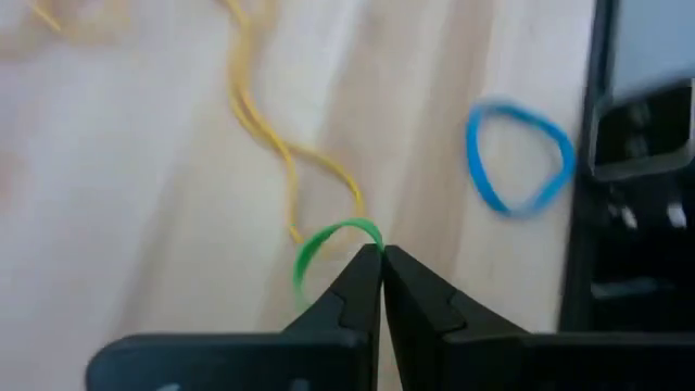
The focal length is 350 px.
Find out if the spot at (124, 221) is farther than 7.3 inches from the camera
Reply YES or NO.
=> NO
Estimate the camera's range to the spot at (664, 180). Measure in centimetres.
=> 15.0 centimetres
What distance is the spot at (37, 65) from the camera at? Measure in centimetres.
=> 12.2 centimetres
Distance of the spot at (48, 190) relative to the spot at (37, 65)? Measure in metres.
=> 0.045 metres
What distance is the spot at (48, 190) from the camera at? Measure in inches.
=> 4.6 inches
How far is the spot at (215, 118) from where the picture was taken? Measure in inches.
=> 5.4 inches
